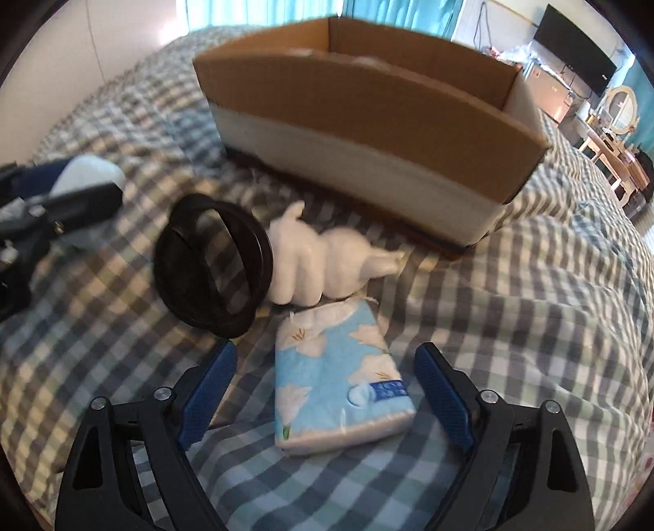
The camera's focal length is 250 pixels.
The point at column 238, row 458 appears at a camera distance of eighty-three millimetres.
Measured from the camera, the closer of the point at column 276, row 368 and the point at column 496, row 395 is the point at column 496, row 395.
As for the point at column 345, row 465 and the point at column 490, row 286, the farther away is the point at column 490, row 286.
